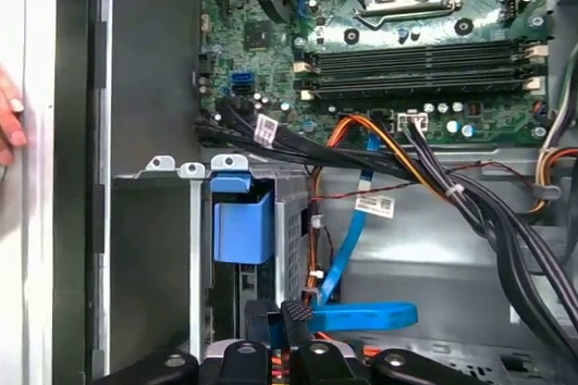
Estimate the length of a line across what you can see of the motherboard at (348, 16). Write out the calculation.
Real size: about 24.7 cm
Endpoints: (201, 16), (550, 16)
Size in the image = 550 - 201 = 349 px
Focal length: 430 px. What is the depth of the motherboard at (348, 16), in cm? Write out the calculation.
Depth = focal length * real size / size in the image = 430 * 24.7 / 349 = 30.4 cm
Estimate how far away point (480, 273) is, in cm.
30.2
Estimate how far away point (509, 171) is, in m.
0.289
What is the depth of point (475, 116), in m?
0.288
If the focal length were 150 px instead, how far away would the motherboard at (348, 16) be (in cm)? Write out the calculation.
Depth = focal length * real size / size in the image = 150 * 24.7 / 349 = 10.6 cm
